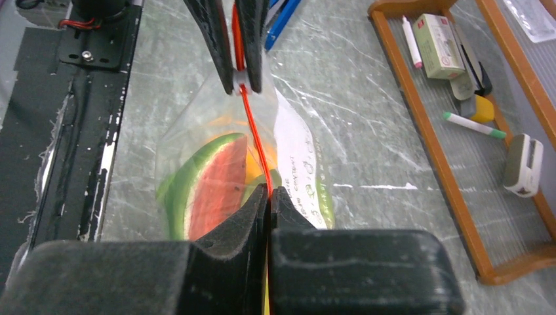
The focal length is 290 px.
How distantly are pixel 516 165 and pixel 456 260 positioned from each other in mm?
193

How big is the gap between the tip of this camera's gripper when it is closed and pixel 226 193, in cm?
6.7

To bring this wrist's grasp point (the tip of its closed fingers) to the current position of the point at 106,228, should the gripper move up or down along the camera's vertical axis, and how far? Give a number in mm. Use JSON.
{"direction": "down", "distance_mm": 63}

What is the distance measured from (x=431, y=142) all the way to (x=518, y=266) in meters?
0.22

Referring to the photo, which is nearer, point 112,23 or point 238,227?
point 238,227

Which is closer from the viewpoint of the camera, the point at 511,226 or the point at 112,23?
the point at 112,23

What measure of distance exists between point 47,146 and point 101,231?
0.12m

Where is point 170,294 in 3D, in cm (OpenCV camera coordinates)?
(-1.2, 1.5, 3.0)

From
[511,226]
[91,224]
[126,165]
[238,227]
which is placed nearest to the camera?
[238,227]

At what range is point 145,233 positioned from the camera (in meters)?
0.33

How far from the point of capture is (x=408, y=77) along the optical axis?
0.49m

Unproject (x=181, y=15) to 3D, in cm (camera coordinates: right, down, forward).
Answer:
(-15.5, -21.6, 43.4)

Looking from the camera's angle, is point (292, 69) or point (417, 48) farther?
point (417, 48)

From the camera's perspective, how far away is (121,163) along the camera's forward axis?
0.35 meters

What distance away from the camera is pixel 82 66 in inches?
14.36

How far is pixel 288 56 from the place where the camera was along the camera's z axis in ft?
1.51

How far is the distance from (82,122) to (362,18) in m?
0.49

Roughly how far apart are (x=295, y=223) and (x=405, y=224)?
0.38 m

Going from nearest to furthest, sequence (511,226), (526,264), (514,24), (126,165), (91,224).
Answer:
(91,224) < (126,165) < (514,24) < (526,264) < (511,226)

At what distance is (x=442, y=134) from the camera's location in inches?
19.19

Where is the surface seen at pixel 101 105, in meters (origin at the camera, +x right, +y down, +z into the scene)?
(-0.231, -0.064, 0.360)

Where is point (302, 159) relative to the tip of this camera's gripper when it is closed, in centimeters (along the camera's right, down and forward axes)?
(1.9, -1.7, 4.6)

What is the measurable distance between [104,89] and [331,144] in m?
0.32

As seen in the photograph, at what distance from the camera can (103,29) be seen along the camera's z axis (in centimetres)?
38.4

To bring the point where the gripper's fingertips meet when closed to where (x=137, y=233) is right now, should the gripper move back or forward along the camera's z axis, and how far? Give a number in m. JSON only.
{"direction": "forward", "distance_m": 0.177}

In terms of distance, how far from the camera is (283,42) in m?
0.47

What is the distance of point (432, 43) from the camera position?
1.581 feet
